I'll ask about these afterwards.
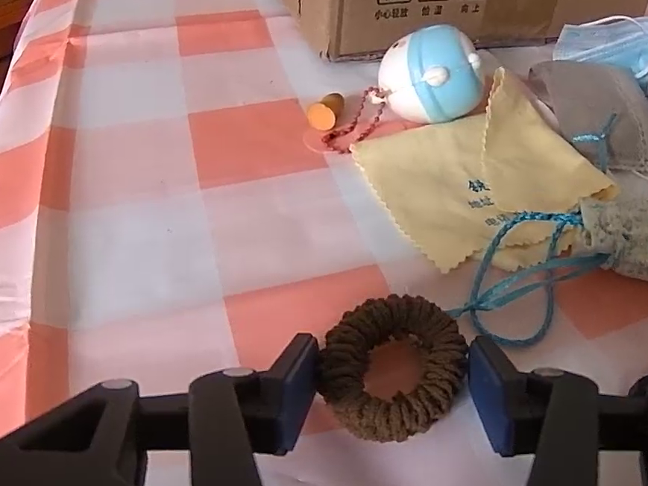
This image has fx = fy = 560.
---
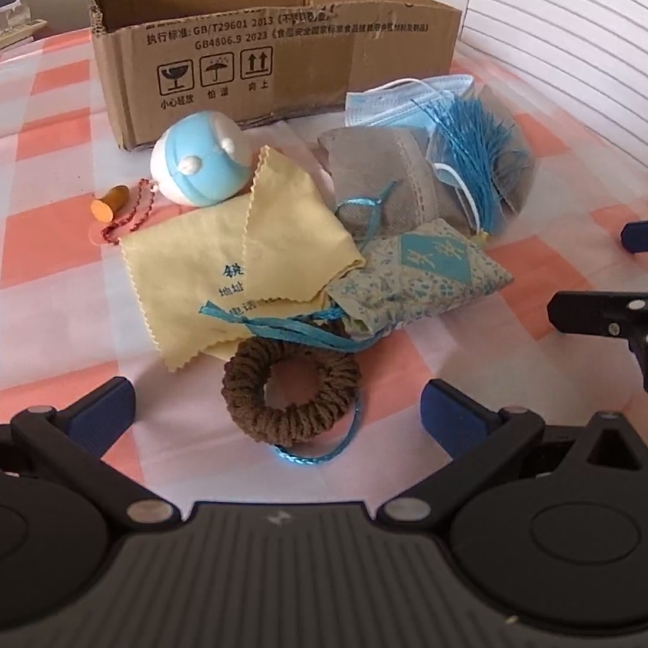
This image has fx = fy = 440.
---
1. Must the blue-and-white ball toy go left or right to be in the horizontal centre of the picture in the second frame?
right
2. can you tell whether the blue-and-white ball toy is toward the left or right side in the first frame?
right
